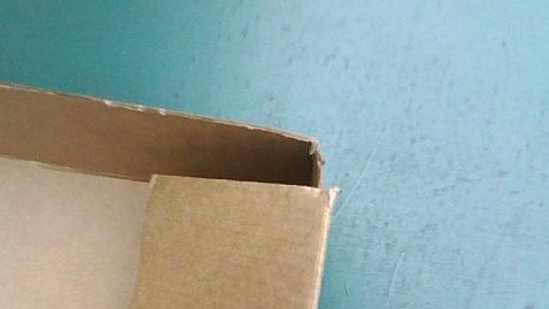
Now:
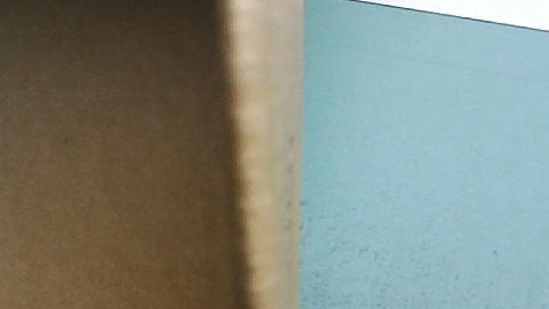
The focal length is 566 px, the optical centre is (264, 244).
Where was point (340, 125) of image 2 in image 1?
out of view
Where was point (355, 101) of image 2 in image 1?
out of view
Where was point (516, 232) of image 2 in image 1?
[531, 16]
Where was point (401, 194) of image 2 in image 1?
out of view
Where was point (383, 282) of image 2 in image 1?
[355, 100]
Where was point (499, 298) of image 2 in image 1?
[502, 109]
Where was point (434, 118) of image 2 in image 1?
out of view
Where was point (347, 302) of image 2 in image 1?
[310, 131]
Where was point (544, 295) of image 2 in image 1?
out of view
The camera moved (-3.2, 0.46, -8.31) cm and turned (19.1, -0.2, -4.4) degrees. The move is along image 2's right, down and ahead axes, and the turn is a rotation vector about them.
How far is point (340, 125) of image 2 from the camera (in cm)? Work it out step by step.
Match in image 1: out of view, so can't triangulate
Depth ≈ 46.6 cm
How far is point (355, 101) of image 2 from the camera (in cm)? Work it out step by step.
Match in image 1: out of view, so can't triangulate
Depth ≈ 47.4 cm
